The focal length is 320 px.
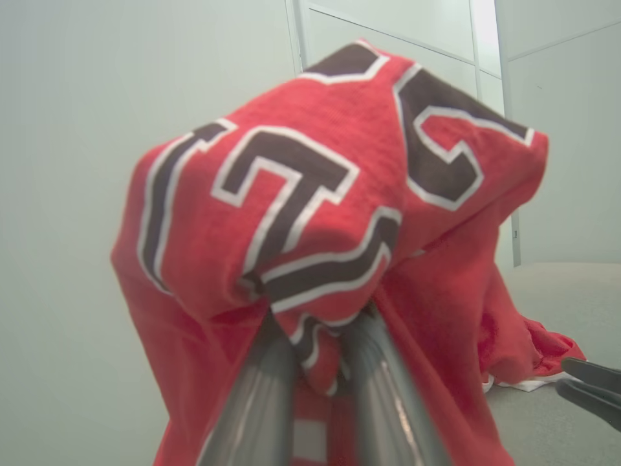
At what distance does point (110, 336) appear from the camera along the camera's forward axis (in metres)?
0.544

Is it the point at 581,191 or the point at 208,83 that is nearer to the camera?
the point at 208,83

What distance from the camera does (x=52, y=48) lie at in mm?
469

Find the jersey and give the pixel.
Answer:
(332, 219)

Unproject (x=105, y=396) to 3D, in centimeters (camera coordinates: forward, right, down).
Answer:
(54.1, -34.3, 27.3)

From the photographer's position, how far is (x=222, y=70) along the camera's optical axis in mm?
637

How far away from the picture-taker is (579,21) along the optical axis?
0.906 m

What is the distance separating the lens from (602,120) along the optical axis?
930 mm

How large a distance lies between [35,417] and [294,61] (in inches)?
32.31

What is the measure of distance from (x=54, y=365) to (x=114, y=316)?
0.104m

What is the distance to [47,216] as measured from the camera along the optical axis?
19.00 inches

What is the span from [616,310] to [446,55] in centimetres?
91.8

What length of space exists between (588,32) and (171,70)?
47.81 inches

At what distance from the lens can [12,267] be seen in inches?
18.12

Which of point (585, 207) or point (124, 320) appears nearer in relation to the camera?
point (124, 320)

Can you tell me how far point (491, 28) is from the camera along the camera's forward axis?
1137 millimetres

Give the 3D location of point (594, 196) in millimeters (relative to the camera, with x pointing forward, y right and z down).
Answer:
(994, 949, -122)

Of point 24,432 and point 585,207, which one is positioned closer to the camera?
point 24,432
